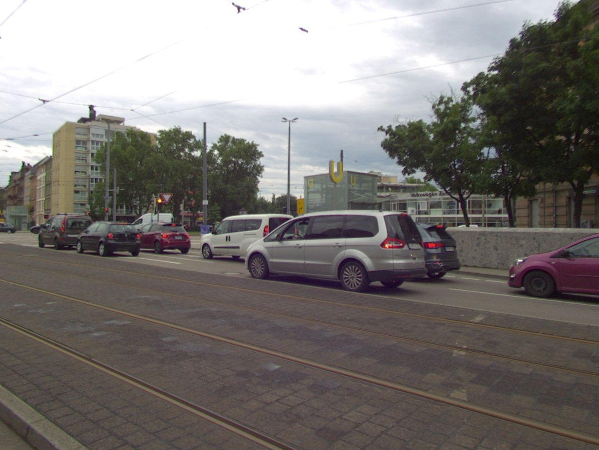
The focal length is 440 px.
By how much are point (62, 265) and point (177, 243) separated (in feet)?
23.6

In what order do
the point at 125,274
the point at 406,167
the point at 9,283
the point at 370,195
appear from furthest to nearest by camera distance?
the point at 406,167, the point at 370,195, the point at 125,274, the point at 9,283

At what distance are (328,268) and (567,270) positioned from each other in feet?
15.9

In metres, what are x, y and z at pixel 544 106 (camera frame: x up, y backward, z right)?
(6.29, -24.57, 13.30)

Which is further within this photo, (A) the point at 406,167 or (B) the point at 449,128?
(A) the point at 406,167

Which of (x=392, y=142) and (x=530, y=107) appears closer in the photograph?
(x=530, y=107)

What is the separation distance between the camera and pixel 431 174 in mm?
35336

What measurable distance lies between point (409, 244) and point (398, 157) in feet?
91.9

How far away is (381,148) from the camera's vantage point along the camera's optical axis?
3567cm

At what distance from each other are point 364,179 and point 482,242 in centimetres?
1108

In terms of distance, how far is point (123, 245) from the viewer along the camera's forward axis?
1768cm

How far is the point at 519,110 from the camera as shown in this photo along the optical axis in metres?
25.8

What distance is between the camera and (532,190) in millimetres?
29825

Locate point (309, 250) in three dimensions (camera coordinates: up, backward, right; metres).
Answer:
(-0.55, -9.98, 0.22)

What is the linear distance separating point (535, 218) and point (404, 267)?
32952mm

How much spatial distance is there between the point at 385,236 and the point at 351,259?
0.87 metres

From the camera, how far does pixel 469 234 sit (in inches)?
616

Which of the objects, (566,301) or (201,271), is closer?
(566,301)

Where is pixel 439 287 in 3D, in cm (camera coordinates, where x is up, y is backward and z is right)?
(-144, -1076, 333)

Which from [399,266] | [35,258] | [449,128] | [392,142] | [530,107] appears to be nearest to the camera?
[399,266]

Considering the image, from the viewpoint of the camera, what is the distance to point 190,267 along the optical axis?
14.2 m

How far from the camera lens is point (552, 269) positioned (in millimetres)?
9586

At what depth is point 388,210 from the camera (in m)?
9.17
